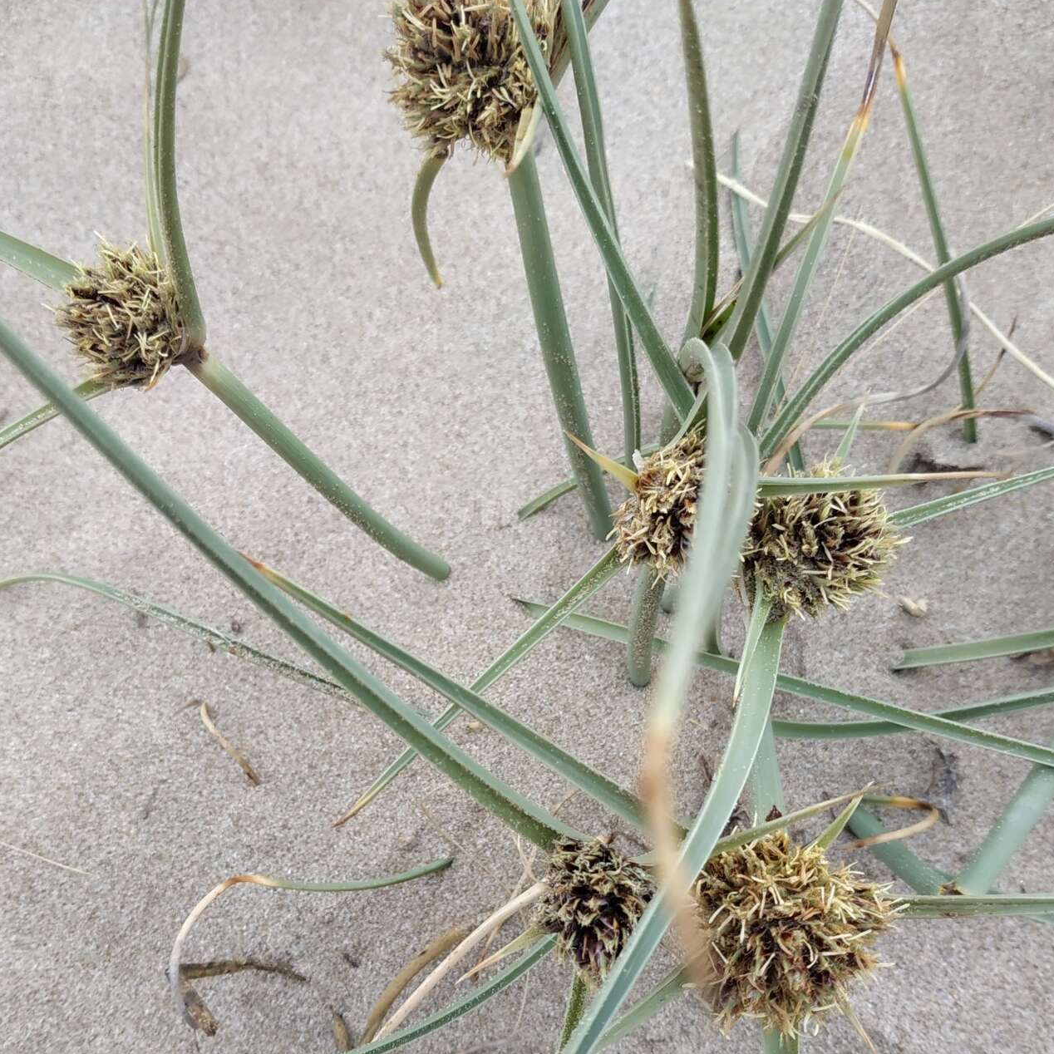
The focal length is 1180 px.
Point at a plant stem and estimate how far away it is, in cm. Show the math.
Location: (556, 338)
Edges: (519, 164), (600, 539)
Size in pixels = √((600 − 519)² + (539 − 164)²) = 384 px
True size ≈ 5.3 cm
Distance = focal length × true size / size in pixels = 1180 × 5.3 / 384 = 16.3 cm
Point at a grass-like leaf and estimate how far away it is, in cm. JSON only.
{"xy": [590, 127], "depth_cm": 13.1}
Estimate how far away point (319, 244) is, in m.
0.23
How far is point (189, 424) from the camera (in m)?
0.23
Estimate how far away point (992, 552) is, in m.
0.20
